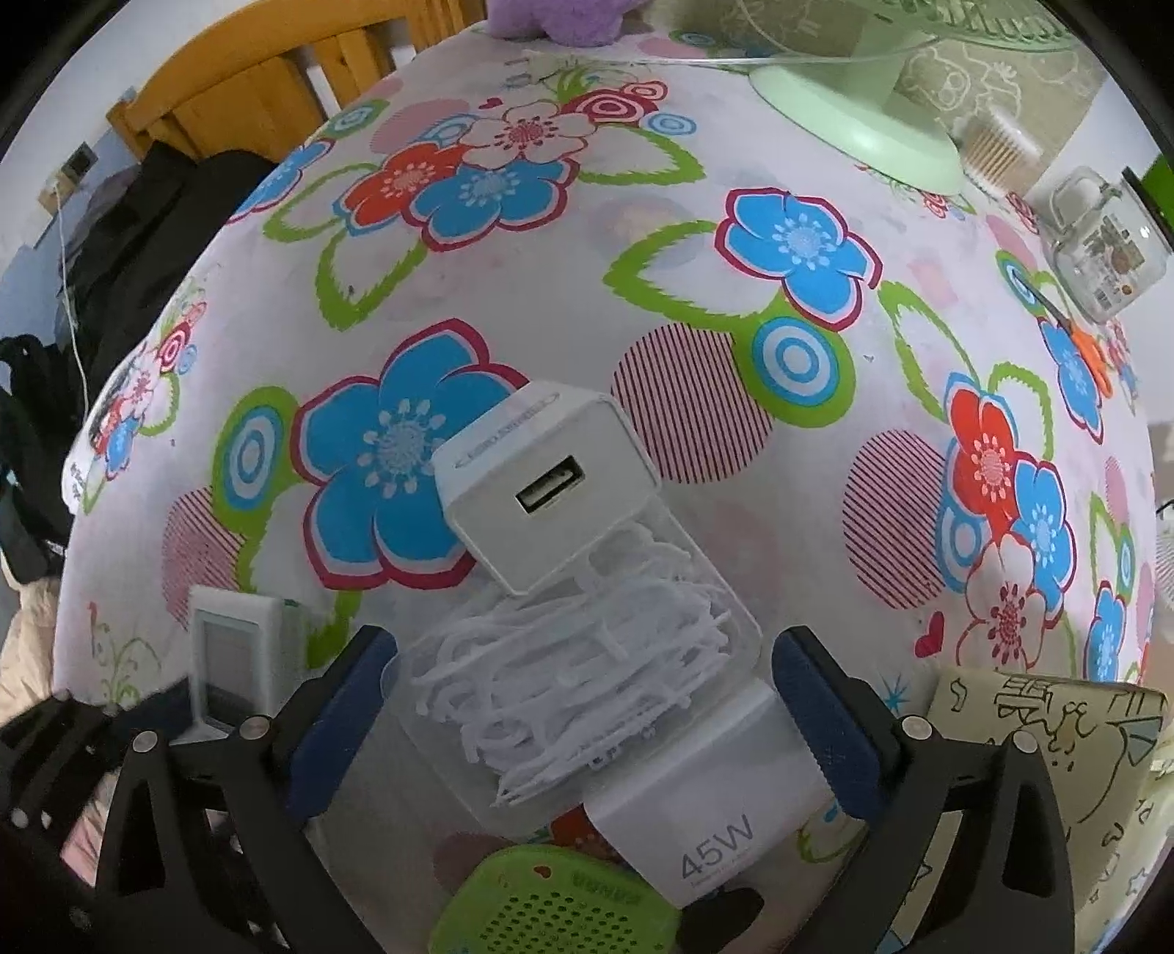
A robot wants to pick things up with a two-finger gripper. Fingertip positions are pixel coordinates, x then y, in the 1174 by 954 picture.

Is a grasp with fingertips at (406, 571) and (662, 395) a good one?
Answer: Yes

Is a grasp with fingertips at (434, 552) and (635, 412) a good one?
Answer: Yes

